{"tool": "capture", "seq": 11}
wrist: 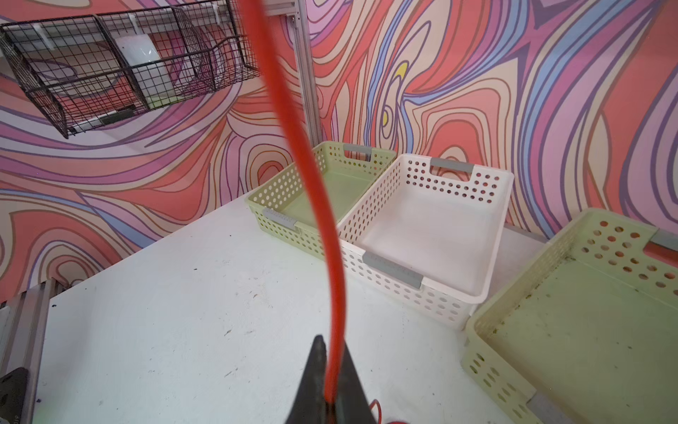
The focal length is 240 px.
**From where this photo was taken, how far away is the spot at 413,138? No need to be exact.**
56 centimetres

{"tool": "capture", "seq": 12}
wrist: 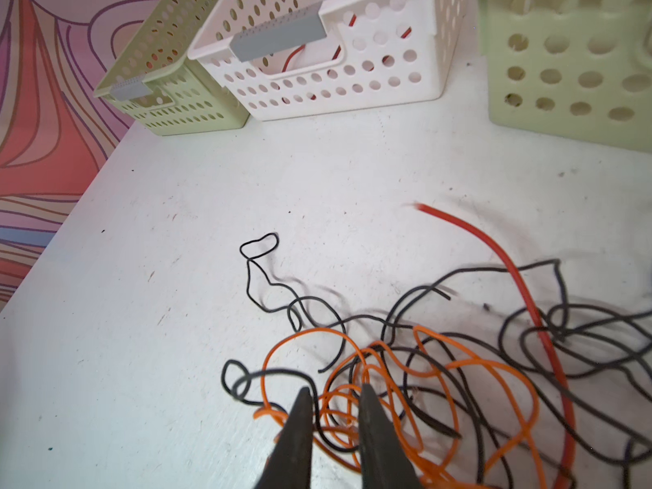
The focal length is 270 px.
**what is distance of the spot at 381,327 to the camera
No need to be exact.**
15 centimetres

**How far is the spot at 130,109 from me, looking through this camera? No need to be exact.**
36 centimetres

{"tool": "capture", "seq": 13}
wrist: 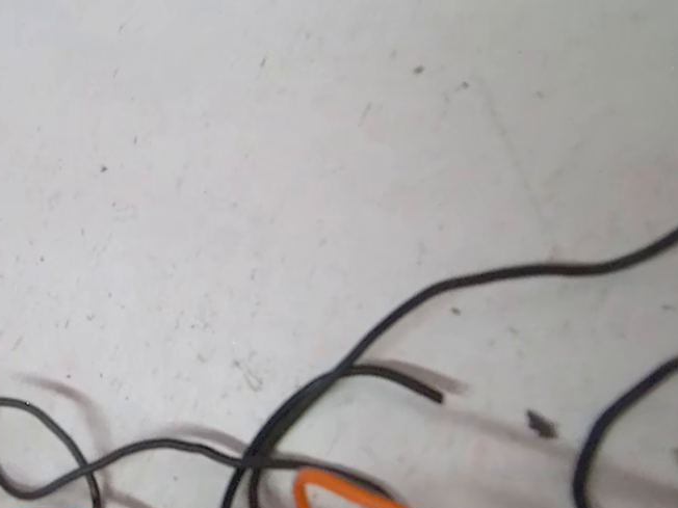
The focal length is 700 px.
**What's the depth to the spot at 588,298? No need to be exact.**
13 centimetres

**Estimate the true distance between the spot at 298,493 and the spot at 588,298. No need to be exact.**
5 centimetres

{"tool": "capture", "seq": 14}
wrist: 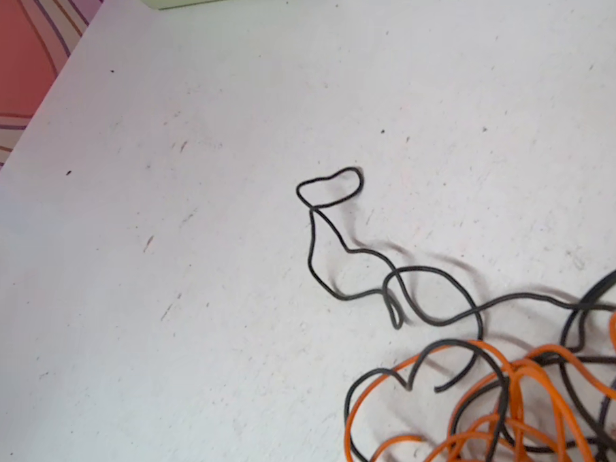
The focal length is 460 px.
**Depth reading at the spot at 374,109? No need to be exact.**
22 centimetres

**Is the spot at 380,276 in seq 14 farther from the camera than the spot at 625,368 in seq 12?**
yes

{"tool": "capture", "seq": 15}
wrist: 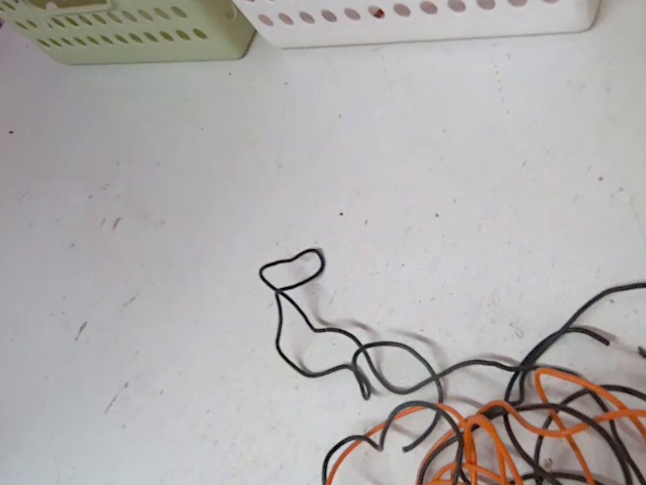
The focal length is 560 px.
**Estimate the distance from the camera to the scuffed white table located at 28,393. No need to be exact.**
34 centimetres

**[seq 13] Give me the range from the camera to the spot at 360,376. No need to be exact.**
13 centimetres

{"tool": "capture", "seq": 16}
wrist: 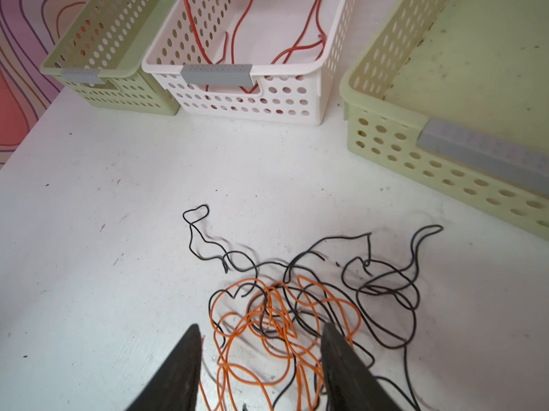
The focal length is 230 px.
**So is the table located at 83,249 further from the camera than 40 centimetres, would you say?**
no

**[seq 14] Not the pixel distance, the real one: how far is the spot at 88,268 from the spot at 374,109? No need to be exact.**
23 centimetres

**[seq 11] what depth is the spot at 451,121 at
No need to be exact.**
48 centimetres

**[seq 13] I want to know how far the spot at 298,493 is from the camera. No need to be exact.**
12 centimetres

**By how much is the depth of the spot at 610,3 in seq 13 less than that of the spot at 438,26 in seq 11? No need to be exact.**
27 centimetres

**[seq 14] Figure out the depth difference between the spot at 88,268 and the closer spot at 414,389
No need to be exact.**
19 centimetres

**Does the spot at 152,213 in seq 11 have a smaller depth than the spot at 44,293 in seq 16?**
no

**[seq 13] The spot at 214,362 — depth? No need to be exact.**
14 centimetres

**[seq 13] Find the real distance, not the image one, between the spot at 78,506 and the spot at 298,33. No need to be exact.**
11 centimetres

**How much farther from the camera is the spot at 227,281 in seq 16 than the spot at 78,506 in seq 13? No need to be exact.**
10 centimetres

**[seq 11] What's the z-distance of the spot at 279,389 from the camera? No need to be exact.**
29 centimetres

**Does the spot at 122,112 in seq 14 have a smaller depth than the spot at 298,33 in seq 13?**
no

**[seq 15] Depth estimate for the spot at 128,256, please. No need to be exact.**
35 centimetres

